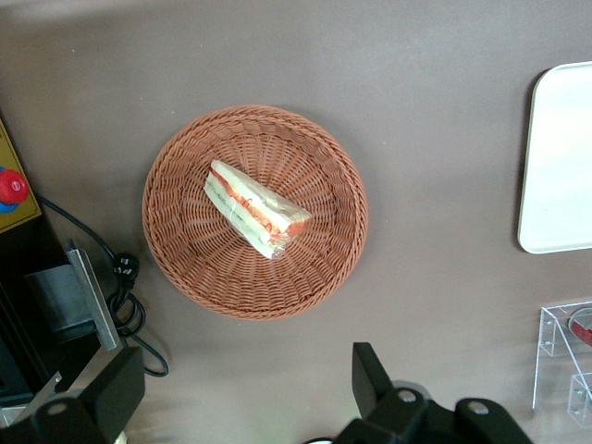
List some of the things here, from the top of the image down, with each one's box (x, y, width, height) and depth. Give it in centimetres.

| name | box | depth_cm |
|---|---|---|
| white tray | [518, 62, 74, 191] | 53.0 |
| brown wicker basket | [143, 105, 225, 214] | 52.4 |
| wrapped sandwich | [204, 160, 107, 99] | 41.9 |
| red emergency stop button | [0, 169, 30, 36] | 44.1 |
| clear acrylic box | [532, 302, 60, 125] | 62.6 |

